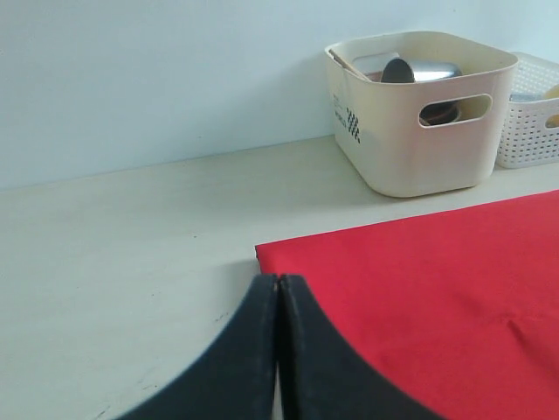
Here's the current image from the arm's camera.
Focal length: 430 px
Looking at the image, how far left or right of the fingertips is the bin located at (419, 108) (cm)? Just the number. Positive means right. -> 14.7
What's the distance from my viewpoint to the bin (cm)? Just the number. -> 45.2
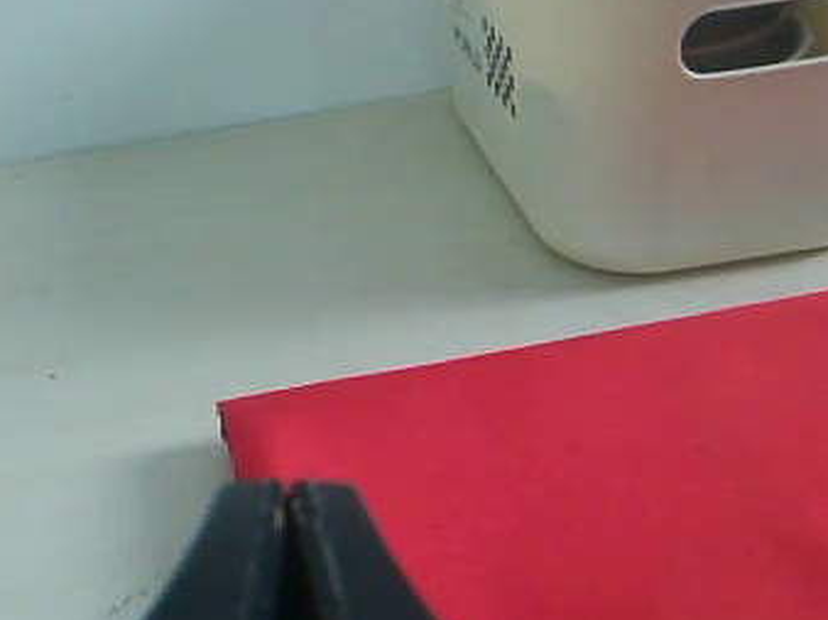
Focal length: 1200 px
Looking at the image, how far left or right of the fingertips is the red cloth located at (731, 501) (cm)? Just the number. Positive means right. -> 13.8
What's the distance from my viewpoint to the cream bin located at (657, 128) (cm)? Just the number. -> 46.6
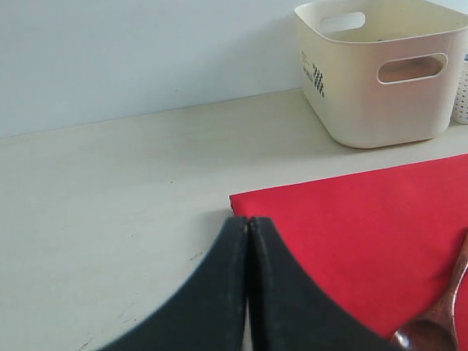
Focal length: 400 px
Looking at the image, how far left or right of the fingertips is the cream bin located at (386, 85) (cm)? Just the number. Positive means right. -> 15.7
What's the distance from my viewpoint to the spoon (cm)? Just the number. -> 29.4
